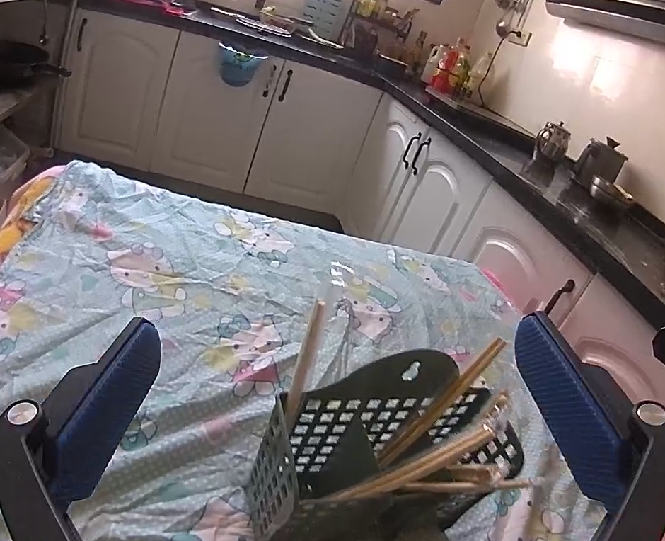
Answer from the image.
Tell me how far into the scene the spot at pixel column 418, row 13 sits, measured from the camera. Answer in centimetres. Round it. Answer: 191 cm
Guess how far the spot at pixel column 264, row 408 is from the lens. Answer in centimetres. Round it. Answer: 39 cm
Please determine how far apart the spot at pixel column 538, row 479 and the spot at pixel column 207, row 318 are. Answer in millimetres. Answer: 407 mm
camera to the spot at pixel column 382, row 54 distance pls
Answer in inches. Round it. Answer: 74 in
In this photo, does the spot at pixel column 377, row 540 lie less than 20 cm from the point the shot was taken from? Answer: Nope
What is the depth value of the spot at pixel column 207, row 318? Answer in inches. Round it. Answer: 18 in
